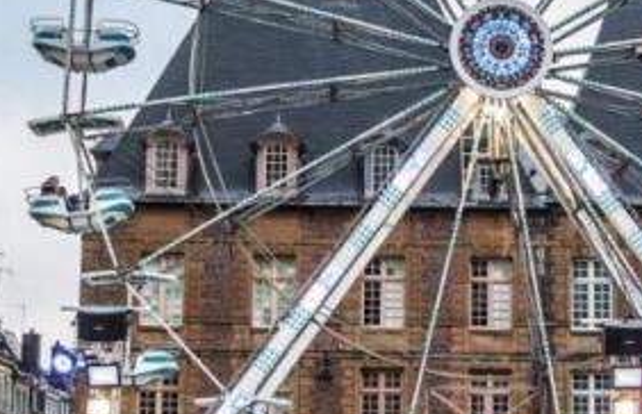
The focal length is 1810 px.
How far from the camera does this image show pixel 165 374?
24.2m

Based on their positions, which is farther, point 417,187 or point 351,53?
point 351,53

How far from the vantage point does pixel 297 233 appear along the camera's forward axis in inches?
1590

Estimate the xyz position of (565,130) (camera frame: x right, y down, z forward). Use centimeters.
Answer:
(323, -101, 2385)

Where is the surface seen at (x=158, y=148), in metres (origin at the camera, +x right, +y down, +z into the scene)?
(-3.63, -1.30, 41.32)

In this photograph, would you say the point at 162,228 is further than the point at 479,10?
Yes

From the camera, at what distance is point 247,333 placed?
1582 inches

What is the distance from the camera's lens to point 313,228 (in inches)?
1589

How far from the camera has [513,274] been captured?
40.1 metres

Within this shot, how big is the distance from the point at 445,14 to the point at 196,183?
57.0 feet

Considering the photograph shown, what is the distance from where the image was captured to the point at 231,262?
134 ft

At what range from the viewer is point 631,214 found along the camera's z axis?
78.0 ft

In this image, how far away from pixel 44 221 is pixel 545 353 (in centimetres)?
732

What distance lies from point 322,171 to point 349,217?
14.3m

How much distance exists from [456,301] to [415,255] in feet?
4.51

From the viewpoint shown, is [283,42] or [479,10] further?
[283,42]

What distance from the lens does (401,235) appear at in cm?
4060

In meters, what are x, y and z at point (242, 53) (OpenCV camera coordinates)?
(-1.80, -3.55, 42.45)

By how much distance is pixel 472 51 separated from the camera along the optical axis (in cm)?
2399

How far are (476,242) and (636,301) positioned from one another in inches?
630

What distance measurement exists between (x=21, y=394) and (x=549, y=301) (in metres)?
37.4
